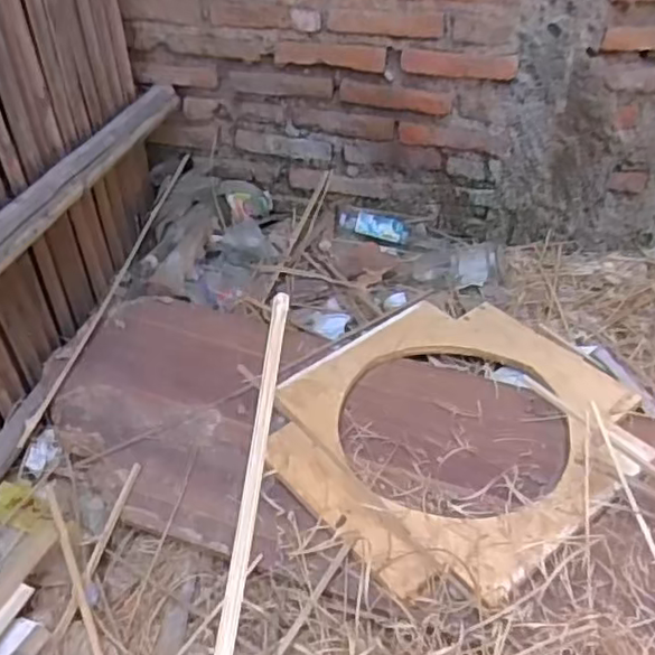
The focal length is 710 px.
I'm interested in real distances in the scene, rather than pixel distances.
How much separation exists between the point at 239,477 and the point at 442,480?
0.909ft

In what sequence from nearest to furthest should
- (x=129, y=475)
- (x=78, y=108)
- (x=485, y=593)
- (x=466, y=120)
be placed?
1. (x=485, y=593)
2. (x=129, y=475)
3. (x=78, y=108)
4. (x=466, y=120)

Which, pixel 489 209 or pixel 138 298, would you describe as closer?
pixel 138 298

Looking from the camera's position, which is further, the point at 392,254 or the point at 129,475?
the point at 392,254

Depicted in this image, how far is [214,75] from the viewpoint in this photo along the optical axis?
4.612 feet

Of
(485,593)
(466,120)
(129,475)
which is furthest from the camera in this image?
(466,120)

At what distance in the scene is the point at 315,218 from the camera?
57.32 inches

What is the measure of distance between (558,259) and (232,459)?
30.19 inches

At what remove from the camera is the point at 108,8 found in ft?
3.95

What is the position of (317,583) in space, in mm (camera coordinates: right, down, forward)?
(-12, 312, 853)

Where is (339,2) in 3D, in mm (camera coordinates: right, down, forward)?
(21, -565, 1261)

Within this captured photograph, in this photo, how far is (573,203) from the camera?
1.36 m

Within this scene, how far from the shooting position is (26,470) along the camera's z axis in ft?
3.46

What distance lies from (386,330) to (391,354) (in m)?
0.05

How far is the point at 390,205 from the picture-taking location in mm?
1455

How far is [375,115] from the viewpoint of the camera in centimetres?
136.4

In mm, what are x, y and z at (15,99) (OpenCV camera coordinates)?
(-452, -330, 1026)

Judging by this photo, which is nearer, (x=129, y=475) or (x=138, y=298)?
(x=129, y=475)

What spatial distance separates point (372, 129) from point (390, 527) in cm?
80.0

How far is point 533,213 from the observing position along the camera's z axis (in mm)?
1386

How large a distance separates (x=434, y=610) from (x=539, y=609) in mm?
121

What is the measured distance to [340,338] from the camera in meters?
1.21

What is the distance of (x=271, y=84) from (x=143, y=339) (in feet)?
1.87
